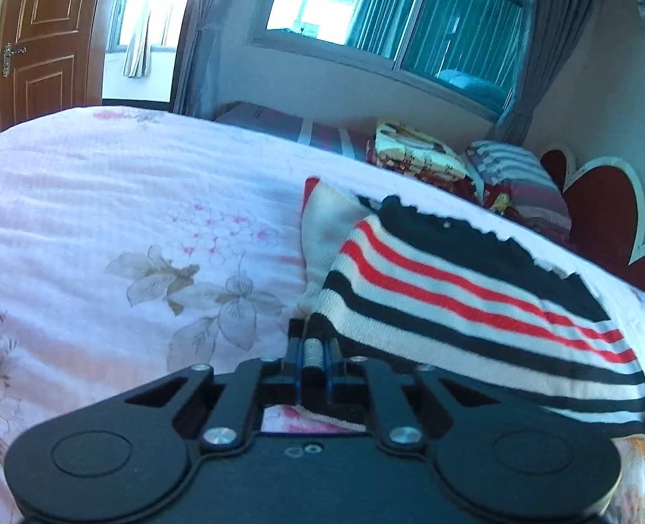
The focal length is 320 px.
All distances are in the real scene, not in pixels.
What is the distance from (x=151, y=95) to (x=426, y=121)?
2.69 metres

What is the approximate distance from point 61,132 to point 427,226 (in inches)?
19.02

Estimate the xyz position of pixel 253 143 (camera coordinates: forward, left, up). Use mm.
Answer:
(399, 93, 162)

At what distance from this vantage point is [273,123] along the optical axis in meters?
1.43

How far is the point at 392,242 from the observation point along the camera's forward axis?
0.893 feet

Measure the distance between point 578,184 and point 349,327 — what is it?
196.6 centimetres

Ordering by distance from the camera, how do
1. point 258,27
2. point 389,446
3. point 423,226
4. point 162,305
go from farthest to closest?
1. point 258,27
2. point 423,226
3. point 162,305
4. point 389,446

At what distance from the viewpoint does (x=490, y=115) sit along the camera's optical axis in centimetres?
163.5

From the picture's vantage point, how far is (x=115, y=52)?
233.3cm

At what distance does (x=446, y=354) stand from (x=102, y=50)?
2.54 metres

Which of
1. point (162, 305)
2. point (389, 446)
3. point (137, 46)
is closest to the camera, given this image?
point (389, 446)

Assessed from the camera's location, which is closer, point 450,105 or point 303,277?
point 303,277

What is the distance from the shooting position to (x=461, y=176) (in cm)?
118.8

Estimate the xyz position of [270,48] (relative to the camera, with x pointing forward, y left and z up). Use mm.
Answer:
(1438, 278, 1192)

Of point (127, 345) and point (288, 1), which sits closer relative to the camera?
point (127, 345)

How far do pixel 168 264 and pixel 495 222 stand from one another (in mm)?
469

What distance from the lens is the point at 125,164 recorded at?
0.27m

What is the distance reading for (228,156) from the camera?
34.1cm

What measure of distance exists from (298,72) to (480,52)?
1247 mm

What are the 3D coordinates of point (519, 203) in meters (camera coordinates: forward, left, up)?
(1.238, -0.916, 0.277)

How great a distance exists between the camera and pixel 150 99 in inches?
100.51

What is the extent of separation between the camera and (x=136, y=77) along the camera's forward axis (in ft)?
8.09

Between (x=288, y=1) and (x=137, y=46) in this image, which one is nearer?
(x=288, y=1)
